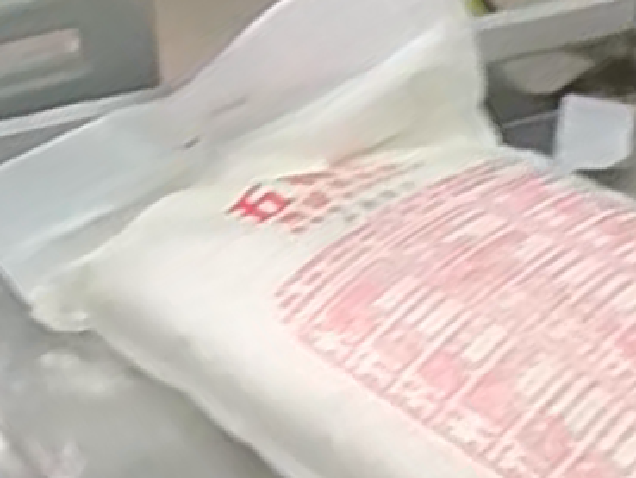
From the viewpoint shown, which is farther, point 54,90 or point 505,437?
point 54,90

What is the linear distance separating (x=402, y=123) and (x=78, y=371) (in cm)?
29.5

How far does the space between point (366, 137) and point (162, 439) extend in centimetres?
27.3

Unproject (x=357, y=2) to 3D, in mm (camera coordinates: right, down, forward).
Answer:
(28, -164, 931)

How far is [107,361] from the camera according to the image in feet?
2.907

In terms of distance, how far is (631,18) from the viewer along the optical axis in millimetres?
1017

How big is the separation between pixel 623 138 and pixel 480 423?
0.394 meters

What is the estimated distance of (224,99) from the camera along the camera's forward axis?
91.4 cm

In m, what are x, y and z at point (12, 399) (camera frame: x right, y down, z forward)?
(-0.195, 0.102, 0.838)

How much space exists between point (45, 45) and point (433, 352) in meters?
0.370

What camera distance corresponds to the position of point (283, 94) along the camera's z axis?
938 millimetres

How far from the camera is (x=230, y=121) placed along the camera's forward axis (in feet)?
3.046

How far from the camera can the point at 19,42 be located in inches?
36.19

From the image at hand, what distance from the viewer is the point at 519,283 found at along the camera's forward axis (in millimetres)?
785

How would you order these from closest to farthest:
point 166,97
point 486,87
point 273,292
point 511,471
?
point 511,471 → point 273,292 → point 166,97 → point 486,87

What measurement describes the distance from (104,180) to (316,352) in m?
0.232

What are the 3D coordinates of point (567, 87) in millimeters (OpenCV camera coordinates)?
(198, -119, 1050)

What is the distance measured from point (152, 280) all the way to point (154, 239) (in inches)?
1.77

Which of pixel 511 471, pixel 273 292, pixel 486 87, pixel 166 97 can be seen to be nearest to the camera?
pixel 511 471

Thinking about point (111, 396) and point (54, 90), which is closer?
point (111, 396)

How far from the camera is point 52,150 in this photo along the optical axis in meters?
0.898

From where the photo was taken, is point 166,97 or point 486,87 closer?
point 166,97

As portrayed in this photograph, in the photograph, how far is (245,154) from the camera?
3.095 feet
